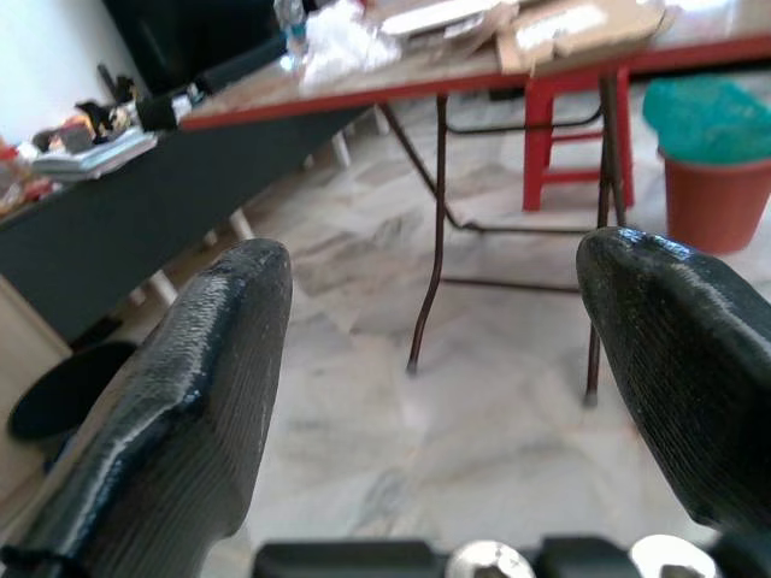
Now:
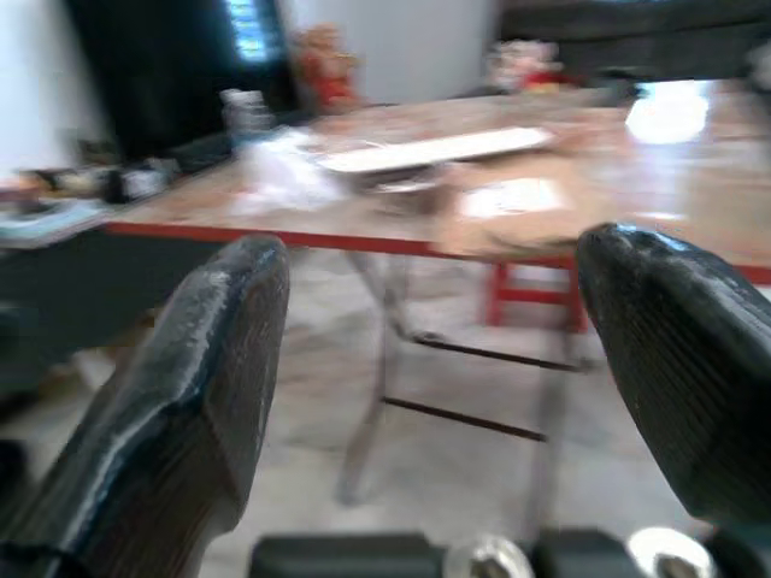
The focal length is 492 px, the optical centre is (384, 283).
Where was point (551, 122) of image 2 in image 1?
out of view
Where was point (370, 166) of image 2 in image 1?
[422, 24]
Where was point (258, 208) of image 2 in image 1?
[320, 78]
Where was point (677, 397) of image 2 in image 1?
on the gripper
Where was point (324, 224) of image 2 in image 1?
[389, 78]
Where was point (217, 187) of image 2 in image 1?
[269, 78]
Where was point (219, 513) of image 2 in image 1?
on the gripper
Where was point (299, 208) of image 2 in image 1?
[361, 71]
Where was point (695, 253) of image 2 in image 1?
on the gripper
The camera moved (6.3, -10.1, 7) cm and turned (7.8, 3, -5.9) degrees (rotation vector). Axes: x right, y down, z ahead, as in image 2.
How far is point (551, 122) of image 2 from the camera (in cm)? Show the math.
In image 1: out of view, so can't triangulate
Depth by eye ≈ 84.0 cm
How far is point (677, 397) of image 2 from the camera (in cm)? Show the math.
In image 1: it moves with the camera, so can't triangulate
Depth by eye ≈ 6.8 cm
